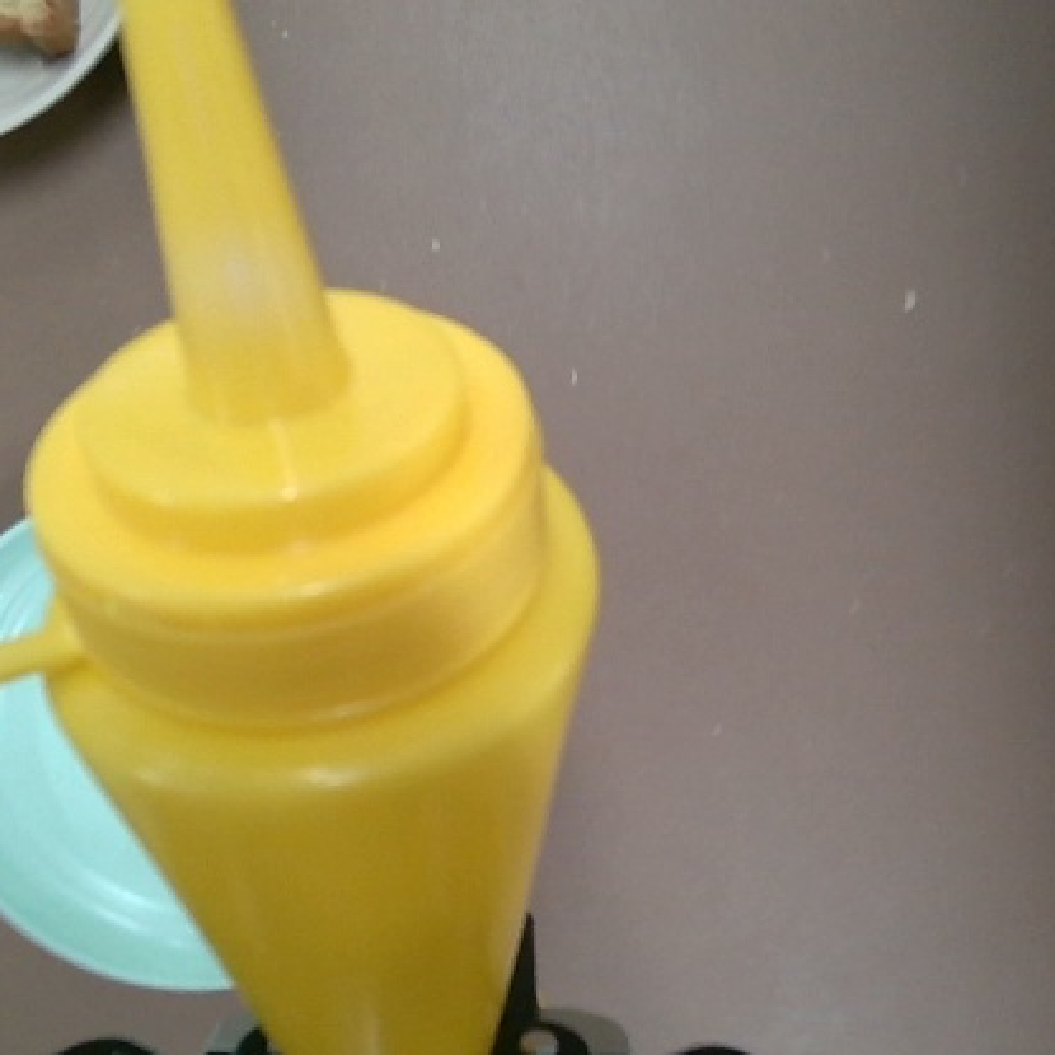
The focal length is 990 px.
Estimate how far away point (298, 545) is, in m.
0.07
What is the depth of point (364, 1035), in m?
0.09
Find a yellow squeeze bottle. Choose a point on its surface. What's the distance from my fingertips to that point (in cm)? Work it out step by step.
Where the fingertips would meet: at (442, 972), depth ~ 16.4 cm
Yellow squeeze bottle: at (324, 560), depth ~ 6.6 cm
Forward = object depth - fingertip depth = 6.6 - 16.4 = -9.8 cm
Right of the fingertips ~ -0.2 cm
Down from the fingertips ~ -6.3 cm
Distance = sqrt(forward**2 + right**2 + down**2) = sqrt((-9.8)**2 + (-0.2)**2 + (-6.3)**2) = 11.7 cm
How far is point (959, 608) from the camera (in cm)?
38.1
